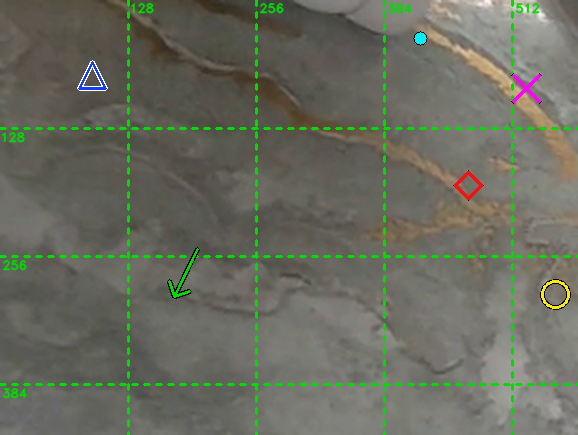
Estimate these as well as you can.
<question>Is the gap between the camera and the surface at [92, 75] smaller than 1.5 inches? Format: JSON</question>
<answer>{"estimate": false}</answer>
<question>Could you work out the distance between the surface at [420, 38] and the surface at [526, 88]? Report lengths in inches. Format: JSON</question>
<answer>{"estimate_in": 0.6}</answer>
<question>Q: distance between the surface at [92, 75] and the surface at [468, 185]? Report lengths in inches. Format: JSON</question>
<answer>{"estimate_in": 1.8}</answer>
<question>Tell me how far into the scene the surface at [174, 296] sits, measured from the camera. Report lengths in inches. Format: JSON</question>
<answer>{"estimate_in": 3.7}</answer>
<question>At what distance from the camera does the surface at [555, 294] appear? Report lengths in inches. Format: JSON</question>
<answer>{"estimate_in": 4.0}</answer>
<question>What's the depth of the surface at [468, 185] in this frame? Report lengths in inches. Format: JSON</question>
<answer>{"estimate_in": 4.0}</answer>
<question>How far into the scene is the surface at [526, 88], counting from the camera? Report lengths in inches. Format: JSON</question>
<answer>{"estimate_in": 4.2}</answer>
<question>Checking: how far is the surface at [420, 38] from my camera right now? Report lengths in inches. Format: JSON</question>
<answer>{"estimate_in": 4.2}</answer>
